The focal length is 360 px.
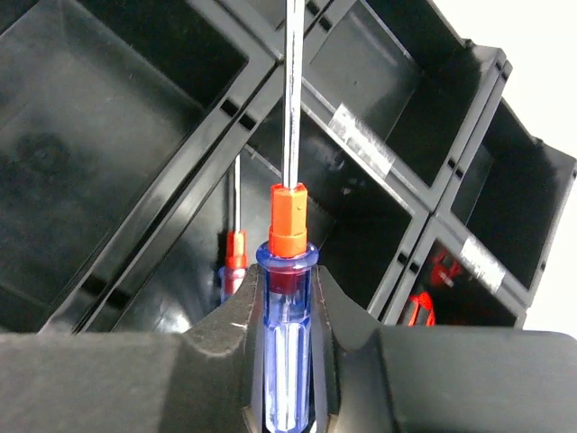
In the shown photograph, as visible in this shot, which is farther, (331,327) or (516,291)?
(516,291)

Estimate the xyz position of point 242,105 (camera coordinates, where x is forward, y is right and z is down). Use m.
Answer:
(0.155, -0.022, -0.049)

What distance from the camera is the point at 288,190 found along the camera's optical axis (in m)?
0.12

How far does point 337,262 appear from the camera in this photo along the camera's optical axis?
0.23 m

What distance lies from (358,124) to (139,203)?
4.49 inches

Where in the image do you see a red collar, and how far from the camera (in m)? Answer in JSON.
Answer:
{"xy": [288, 223], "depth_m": 0.122}

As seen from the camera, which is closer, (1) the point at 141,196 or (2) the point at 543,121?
(1) the point at 141,196

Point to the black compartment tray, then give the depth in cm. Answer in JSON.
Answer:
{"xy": [411, 194], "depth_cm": 20.1}

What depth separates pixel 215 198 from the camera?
0.728 ft

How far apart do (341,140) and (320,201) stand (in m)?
0.07

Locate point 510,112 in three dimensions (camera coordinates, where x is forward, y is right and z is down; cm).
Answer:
(31.4, 19.5, -9.5)

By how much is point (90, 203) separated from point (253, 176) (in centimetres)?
9.7

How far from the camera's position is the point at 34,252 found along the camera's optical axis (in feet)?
0.58

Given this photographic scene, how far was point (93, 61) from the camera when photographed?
19.3 centimetres

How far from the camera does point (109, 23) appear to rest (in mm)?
191

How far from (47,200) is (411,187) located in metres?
0.20

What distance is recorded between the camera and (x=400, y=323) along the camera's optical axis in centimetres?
8.4

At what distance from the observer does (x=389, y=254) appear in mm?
198

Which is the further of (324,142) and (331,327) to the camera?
(324,142)
